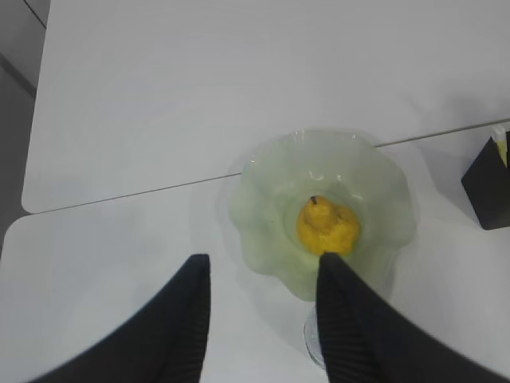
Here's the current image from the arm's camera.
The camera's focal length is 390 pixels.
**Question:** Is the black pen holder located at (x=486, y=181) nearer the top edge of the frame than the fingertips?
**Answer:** Yes.

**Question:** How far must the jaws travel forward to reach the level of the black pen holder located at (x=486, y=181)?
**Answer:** Moving straight along its axis, the tool tip reaches the level of the black pen holder located at (x=486, y=181) after 32.1 centimeters.

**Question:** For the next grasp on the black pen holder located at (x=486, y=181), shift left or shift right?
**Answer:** Compared with the jaws, the black pen holder located at (x=486, y=181) is off to the right.

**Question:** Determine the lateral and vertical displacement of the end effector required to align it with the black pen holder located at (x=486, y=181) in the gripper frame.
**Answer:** The sideways and vertical offset from the gripper's axis to the black pen holder located at (x=486, y=181) is 26.0 centimeters to the right and 9.3 centimeters down.

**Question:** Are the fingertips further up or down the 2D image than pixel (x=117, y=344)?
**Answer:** In the 2D image, the fingertips appear further up.

